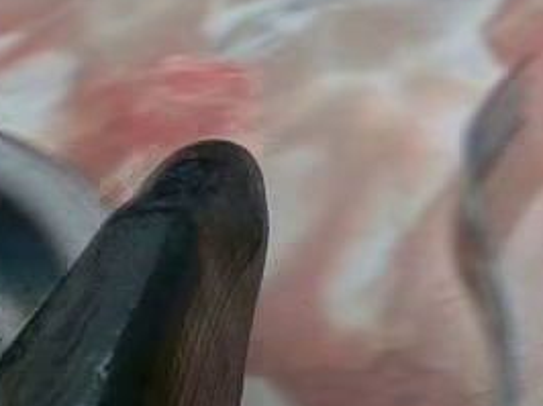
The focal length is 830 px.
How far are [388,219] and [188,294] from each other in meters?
0.115

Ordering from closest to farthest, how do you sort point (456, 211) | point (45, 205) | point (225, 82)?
point (45, 205) → point (456, 211) → point (225, 82)

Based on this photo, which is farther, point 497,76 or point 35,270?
point 497,76

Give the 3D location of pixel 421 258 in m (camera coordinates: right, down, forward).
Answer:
(0.031, 0.012, 0.172)

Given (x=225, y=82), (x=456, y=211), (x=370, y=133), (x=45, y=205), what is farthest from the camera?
(x=225, y=82)

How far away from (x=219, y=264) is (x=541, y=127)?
0.426 feet

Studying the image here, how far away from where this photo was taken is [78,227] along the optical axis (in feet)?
0.447

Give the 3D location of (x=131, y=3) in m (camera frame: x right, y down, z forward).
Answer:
(-0.049, -0.070, 0.290)

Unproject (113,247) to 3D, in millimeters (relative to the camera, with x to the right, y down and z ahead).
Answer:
(-14, 4, 78)

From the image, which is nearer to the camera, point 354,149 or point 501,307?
point 501,307

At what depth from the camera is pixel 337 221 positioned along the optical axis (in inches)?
7.36

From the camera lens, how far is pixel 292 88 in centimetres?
22.9

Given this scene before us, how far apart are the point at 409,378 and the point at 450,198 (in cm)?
4.7

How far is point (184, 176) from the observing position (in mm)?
93

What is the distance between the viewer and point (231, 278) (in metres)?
0.089

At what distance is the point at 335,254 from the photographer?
18.0 centimetres

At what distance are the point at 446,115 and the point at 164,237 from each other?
0.140 m

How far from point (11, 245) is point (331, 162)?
82 millimetres

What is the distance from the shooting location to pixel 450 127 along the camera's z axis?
0.656 feet

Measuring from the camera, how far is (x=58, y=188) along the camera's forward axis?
0.146 meters

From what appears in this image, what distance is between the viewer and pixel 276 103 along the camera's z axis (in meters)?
0.226

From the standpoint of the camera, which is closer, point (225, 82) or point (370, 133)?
point (370, 133)

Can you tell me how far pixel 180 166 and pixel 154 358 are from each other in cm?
3.5
